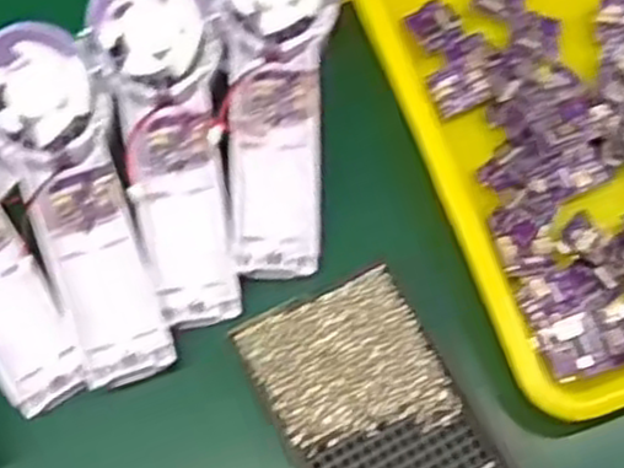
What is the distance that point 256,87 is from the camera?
45.8 centimetres

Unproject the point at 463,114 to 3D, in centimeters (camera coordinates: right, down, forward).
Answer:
(8.2, -6.2, 47.6)

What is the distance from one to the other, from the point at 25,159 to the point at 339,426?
204 millimetres

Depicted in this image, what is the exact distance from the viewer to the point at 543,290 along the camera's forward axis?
42.9 cm

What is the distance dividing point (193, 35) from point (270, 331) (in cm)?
15.2

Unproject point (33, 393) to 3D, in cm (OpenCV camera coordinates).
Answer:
(-13.4, 7.8, 42.0)

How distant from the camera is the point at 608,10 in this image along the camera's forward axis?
19.20 inches

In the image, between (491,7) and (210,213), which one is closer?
(210,213)

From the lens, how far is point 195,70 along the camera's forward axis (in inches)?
18.05

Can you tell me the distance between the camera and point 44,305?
42.9 centimetres

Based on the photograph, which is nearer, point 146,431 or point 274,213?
point 274,213

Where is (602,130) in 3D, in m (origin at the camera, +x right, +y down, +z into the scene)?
(0.149, -0.052, 0.451)

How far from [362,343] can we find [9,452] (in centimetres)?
20.8

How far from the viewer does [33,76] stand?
0.442m

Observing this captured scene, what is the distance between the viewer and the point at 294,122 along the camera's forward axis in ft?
1.510

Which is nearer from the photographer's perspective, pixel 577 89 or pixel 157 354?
pixel 157 354

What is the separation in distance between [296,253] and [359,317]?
0.160ft

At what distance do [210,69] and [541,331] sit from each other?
213 millimetres

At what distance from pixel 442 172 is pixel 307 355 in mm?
113

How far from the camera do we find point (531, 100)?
0.456 meters

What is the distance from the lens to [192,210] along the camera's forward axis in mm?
447
